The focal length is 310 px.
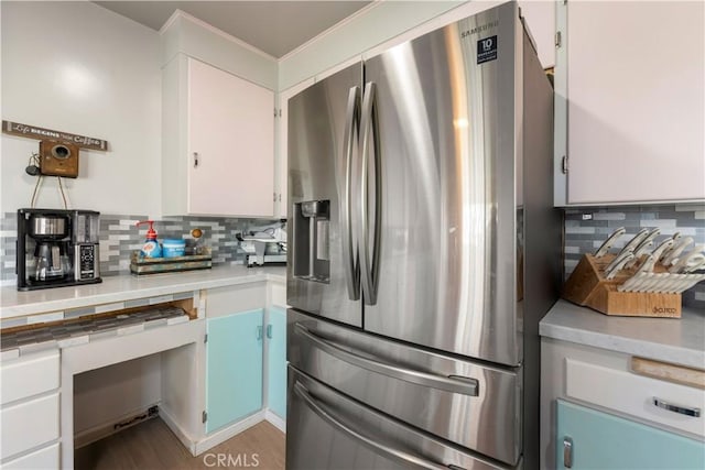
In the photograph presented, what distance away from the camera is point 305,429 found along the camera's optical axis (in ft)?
4.08

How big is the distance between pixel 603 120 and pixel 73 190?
241 cm

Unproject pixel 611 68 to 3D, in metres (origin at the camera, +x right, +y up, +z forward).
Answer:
(0.89, 0.57, 1.05)

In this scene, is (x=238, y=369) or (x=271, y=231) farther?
(x=271, y=231)

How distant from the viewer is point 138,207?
1854 millimetres

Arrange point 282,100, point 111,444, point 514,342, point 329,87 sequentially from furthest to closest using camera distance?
point 282,100, point 111,444, point 329,87, point 514,342

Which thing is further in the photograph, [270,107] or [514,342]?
[270,107]

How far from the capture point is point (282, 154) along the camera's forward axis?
2.18 m

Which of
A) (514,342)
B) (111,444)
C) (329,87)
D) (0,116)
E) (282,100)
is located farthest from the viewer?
(282,100)

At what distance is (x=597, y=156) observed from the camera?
3.57 ft

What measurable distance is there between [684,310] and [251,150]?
7.26 ft

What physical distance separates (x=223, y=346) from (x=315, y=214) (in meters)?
0.97

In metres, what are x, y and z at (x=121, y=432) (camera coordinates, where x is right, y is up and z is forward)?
(-1.35, -1.15, 1.79)

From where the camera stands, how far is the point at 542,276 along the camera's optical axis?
97 centimetres

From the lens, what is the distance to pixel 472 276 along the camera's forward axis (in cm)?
79

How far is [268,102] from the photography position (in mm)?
2127

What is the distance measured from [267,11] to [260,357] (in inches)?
77.6

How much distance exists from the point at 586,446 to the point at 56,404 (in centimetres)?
173

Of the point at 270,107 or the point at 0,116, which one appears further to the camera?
the point at 270,107

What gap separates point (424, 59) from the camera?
0.86 metres

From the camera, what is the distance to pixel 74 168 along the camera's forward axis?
5.14 feet

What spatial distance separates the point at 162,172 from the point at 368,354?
5.70 ft

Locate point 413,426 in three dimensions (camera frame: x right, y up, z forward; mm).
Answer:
(184, -576, 921)
